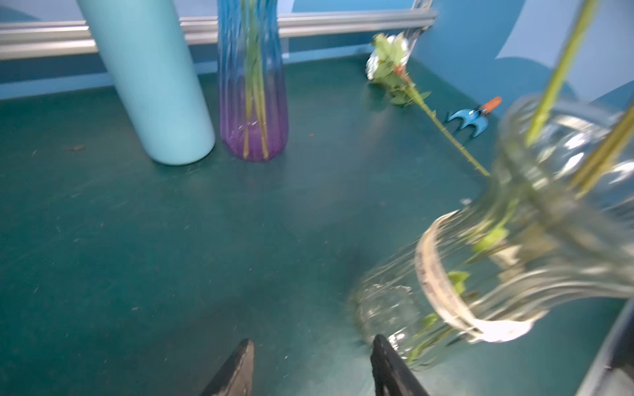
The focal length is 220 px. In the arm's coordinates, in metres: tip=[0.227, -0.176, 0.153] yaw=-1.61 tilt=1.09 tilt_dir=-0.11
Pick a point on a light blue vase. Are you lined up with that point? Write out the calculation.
Light blue vase: at (151, 88)
Spot straight below the gripper: (292, 360)
Offset right in the picture ≈ -0.169 m
Offset up in the picture ≈ 0.223 m
Picture right, in the arm's axes = (cos(yaw), sin(yaw)) = (cos(-1.61), sin(-1.61)) = (-0.039, -0.999)
Picture up, in the arm's axes = (-sin(yaw), cos(yaw)) = (0.999, -0.039)
Move = offset right * picture right + offset up * picture up = -0.169 * (-0.039, -0.999) + 0.223 * (0.999, -0.039) = (0.229, 0.160) m
Goal = tip + move = (0.227, -0.176) + (0.229, 0.160) = (0.456, -0.016) m
Length of the move = sqrt(0.229^2 + 0.160^2) = 0.279 m
Lined up (within 0.02 m)? 0.279 >= 0.02, so no
